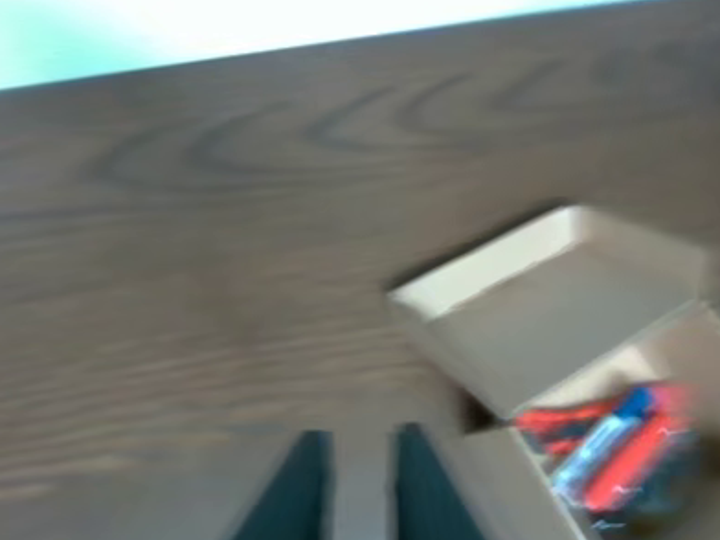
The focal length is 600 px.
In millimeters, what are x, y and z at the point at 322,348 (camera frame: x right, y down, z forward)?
(-32, 64, 500)

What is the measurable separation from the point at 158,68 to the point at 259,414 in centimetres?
34.2

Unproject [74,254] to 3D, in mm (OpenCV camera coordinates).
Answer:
(-239, -13, 494)

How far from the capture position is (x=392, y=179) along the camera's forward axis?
22.23 inches

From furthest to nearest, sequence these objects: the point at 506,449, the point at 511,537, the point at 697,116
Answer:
the point at 697,116 > the point at 511,537 > the point at 506,449

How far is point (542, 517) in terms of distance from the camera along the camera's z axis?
16.13 inches

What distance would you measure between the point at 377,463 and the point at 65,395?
0.247m

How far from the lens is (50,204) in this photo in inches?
19.89

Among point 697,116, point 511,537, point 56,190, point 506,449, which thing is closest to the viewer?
point 506,449

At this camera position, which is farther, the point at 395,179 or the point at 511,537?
the point at 395,179

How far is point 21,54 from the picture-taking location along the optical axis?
49.0 centimetres

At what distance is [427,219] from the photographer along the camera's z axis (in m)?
0.556

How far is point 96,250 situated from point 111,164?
83 mm

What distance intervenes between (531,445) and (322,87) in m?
0.382

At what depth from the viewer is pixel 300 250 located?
526mm

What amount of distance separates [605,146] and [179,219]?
0.433 m

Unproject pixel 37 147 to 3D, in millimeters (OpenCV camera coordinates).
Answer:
(-287, -109, 521)

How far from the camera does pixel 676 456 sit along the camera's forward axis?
511 millimetres

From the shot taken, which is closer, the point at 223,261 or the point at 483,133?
the point at 223,261

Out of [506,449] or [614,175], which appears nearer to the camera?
[506,449]

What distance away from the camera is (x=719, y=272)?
1.923ft

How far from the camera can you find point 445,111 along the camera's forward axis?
60.1 cm

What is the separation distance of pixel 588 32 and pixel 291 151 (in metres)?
0.380
